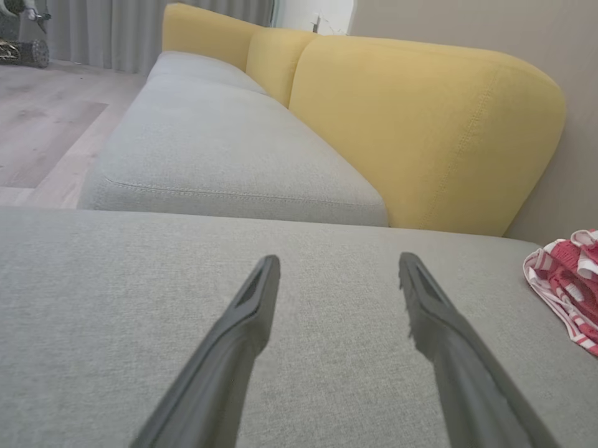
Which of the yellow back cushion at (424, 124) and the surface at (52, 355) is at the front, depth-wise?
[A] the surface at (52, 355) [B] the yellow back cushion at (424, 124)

A

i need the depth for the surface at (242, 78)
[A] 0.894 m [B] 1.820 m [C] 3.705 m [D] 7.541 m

B

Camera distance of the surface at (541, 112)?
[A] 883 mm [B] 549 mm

B

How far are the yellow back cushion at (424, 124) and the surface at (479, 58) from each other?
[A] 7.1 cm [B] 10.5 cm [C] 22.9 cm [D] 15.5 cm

D

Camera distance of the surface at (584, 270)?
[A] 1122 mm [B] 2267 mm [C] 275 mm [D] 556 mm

C

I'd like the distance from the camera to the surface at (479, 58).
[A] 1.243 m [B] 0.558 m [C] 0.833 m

B

